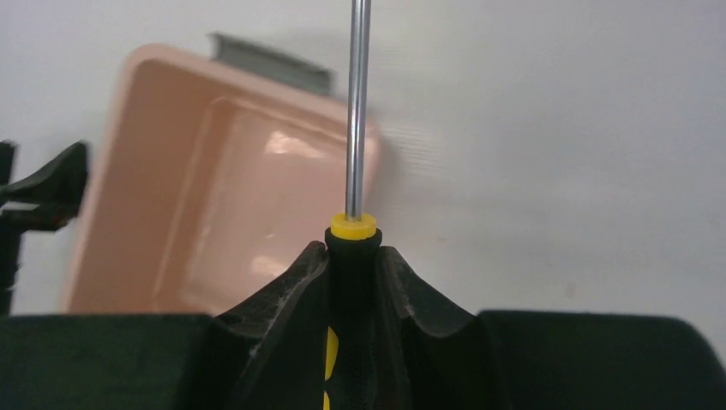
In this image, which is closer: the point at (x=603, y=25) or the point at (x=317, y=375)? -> Of the point at (x=603, y=25) and the point at (x=317, y=375), nearest the camera position is the point at (x=317, y=375).
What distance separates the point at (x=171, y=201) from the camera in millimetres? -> The point at (x=171, y=201) has a depth from the camera of 385 mm.
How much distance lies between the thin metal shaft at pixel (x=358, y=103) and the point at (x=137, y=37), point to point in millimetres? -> Straight-line distance, the thin metal shaft at pixel (x=358, y=103) to the point at (x=137, y=37): 433 mm.
